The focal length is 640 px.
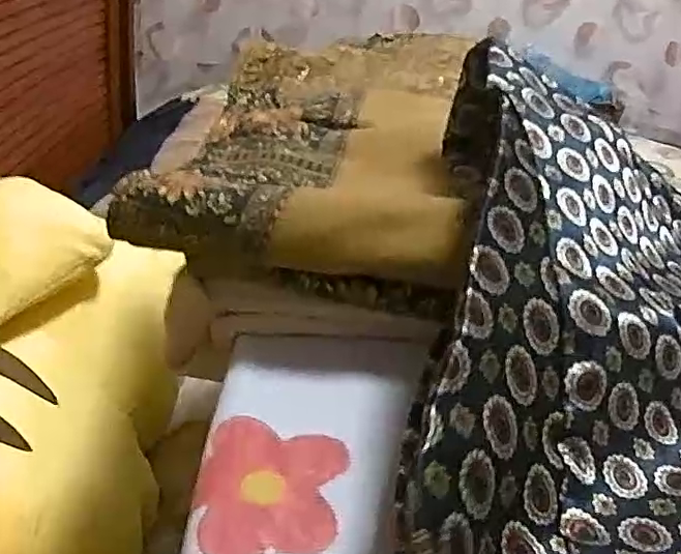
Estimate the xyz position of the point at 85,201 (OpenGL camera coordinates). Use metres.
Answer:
(-0.367, 0.124, -0.872)

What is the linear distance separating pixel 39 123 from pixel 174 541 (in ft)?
2.49

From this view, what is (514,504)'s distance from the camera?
0.503 feet

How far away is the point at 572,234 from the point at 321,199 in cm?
8.7

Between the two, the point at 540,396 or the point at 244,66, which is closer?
the point at 540,396

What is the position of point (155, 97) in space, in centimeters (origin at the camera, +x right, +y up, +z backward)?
(-67.2, 66.6, -219.3)

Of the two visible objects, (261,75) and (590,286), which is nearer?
(590,286)

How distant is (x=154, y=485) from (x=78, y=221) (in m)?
0.20

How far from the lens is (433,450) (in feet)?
0.48

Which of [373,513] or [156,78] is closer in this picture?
[373,513]

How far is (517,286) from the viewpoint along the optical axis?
0.594ft

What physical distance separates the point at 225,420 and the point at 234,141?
0.15 metres

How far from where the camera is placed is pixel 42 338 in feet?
1.36

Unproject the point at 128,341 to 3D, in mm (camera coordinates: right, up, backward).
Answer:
(-163, -42, -472)

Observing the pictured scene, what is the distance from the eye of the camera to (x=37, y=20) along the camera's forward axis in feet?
2.84

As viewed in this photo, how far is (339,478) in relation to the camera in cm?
18.4

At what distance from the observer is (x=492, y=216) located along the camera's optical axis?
18.7 cm

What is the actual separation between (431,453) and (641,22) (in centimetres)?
224.6

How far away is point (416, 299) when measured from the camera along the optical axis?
0.23 meters

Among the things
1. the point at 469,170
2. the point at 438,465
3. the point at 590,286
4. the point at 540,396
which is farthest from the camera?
the point at 469,170

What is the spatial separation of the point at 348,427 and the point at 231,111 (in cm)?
19.9

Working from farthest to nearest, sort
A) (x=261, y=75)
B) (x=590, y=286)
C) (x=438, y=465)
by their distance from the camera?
1. (x=261, y=75)
2. (x=590, y=286)
3. (x=438, y=465)

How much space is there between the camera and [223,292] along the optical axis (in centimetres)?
24.0
